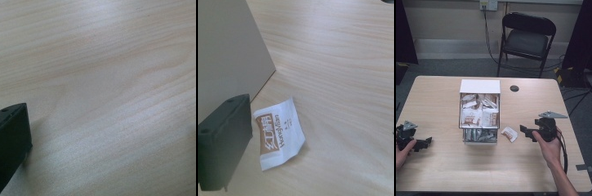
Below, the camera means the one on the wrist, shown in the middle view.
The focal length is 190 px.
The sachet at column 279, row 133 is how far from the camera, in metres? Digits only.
0.199
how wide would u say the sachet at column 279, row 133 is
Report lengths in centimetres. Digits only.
4.5
